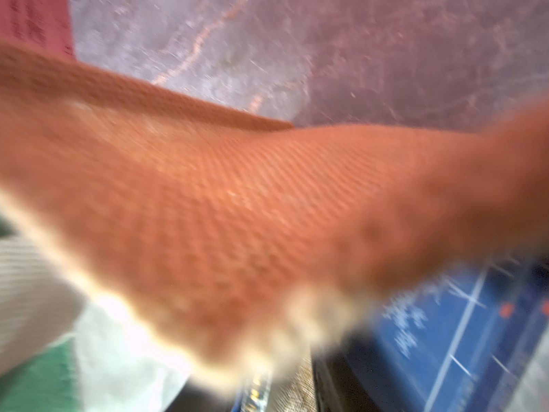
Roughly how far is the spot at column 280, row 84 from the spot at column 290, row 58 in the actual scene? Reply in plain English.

Around 2.5 centimetres.

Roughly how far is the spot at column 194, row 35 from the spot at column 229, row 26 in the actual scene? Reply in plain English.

Around 5.6 centimetres.

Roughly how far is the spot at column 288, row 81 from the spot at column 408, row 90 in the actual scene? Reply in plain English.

Around 11.4 centimetres.

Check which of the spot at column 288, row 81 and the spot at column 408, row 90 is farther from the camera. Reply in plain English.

the spot at column 288, row 81

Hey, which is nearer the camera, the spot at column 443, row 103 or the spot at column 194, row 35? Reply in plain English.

The spot at column 443, row 103 is closer to the camera.

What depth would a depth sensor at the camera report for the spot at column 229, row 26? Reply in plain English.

Approximately 26.5 centimetres.

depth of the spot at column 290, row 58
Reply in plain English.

It's 24.0 centimetres away.

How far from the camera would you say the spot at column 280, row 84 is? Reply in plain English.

About 25.0 centimetres from the camera.

